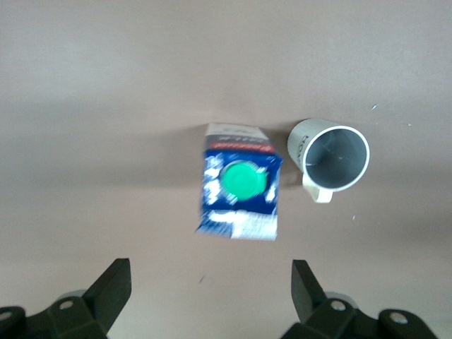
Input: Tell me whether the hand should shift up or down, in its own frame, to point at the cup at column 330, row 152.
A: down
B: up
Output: B
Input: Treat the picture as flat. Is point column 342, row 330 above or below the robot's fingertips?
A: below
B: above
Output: A
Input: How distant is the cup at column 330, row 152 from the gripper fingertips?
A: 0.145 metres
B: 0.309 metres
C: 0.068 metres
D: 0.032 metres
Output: B
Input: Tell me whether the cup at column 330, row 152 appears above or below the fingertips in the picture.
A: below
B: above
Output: B
